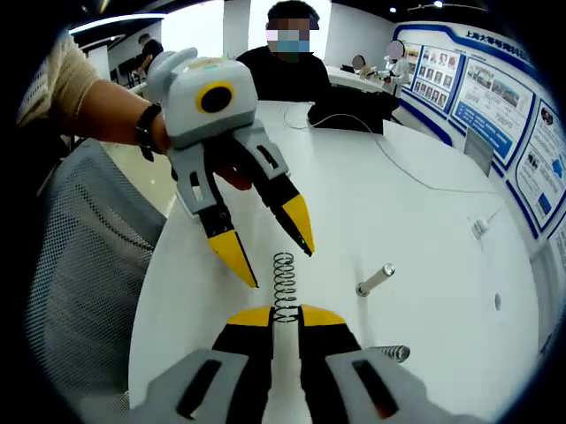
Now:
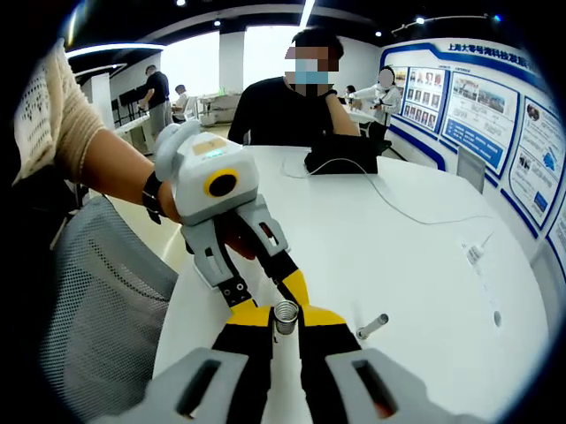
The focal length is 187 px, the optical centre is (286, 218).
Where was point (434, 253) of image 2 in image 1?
[439, 218]
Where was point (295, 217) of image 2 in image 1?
[295, 165]
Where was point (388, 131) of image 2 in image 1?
[396, 104]
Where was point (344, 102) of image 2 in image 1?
[352, 71]
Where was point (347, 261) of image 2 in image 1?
[348, 210]
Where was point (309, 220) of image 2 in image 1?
[309, 168]
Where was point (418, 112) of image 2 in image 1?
[429, 90]
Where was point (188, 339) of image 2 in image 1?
[172, 288]
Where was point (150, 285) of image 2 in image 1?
[138, 232]
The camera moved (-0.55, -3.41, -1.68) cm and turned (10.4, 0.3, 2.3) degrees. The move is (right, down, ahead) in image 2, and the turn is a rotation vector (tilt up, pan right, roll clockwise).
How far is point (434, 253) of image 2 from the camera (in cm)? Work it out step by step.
Match in image 1: (439, 218)
Lens distortion: too large to triangulate
Depth ≈ 28.3 cm
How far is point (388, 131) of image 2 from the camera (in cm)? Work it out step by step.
Match in image 1: (396, 104)
Lens distortion: too large to triangulate
Depth ≈ 324.4 cm
